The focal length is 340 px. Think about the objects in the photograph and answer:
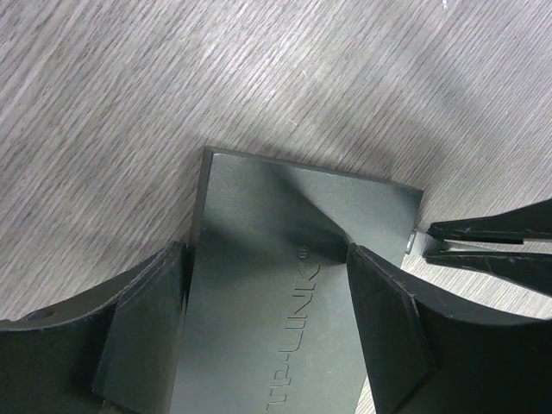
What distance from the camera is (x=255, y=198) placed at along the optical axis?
132 mm

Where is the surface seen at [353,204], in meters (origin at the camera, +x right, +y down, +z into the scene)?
(0.033, -0.002, 0.149)

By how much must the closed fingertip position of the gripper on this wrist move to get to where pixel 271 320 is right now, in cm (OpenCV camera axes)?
(0.1, 3.1, 0.1)

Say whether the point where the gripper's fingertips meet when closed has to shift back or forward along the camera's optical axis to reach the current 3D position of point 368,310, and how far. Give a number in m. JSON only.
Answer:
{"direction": "back", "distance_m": 0.034}

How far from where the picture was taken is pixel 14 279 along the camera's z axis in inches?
5.30

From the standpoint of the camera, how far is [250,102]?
145 millimetres

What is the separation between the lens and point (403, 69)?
0.537ft

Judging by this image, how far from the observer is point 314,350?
0.537 feet

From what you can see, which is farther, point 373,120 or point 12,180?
point 373,120

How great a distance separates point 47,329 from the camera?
5.5cm

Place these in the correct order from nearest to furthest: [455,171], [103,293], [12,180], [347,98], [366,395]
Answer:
1. [103,293]
2. [12,180]
3. [347,98]
4. [455,171]
5. [366,395]

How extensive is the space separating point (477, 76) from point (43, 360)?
21.3 centimetres

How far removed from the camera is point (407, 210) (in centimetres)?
16.1

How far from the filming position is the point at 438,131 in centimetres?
18.0

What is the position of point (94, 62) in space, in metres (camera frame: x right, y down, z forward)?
(-0.067, -0.054, 0.123)

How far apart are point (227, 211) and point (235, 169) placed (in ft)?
0.054

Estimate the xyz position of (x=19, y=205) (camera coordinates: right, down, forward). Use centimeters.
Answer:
(-9.9, -0.1, 12.8)

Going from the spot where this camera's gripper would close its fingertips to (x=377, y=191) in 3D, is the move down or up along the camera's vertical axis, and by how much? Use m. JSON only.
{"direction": "up", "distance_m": 0.026}

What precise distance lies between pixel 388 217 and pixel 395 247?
1.7 cm

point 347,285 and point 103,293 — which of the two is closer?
point 103,293

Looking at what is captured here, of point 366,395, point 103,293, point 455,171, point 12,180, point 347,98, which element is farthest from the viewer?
point 366,395

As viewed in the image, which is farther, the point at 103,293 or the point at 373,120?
the point at 373,120

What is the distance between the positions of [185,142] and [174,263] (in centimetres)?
5.1

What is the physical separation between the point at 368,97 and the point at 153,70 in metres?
0.097

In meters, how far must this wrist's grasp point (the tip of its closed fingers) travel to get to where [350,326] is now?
0.059

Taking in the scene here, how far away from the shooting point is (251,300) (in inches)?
5.66

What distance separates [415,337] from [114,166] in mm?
122
